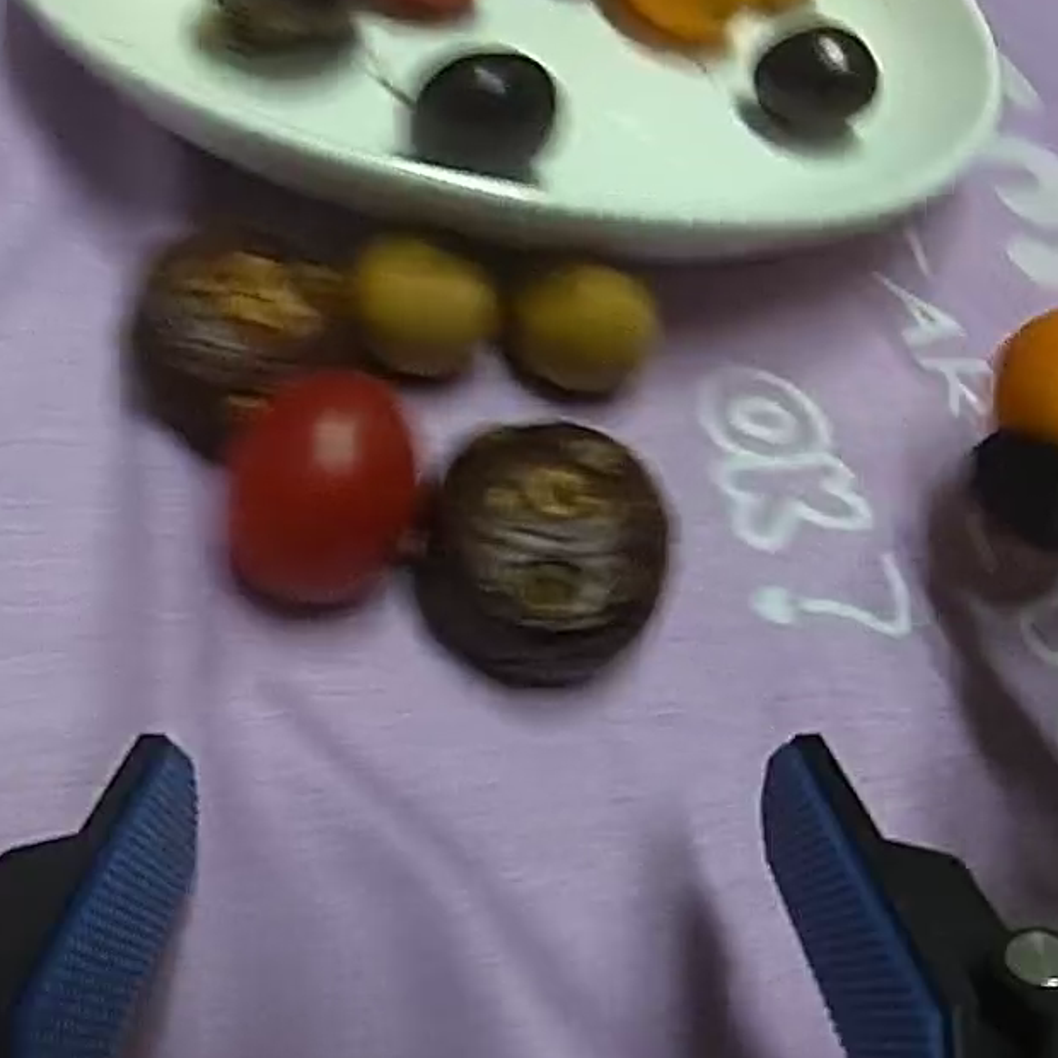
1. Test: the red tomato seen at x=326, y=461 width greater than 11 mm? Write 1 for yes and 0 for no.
1
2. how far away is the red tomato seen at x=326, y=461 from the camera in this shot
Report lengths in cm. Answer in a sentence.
The camera is separated from the red tomato seen at x=326, y=461 by 14.5 cm.
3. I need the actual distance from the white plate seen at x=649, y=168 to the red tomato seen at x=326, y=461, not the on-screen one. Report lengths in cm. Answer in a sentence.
From the white plate seen at x=649, y=168 to the red tomato seen at x=326, y=461 it is 11.6 cm.
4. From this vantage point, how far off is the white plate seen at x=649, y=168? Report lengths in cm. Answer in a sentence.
The estimated depth of the white plate seen at x=649, y=168 from the camera is 22.0 cm.
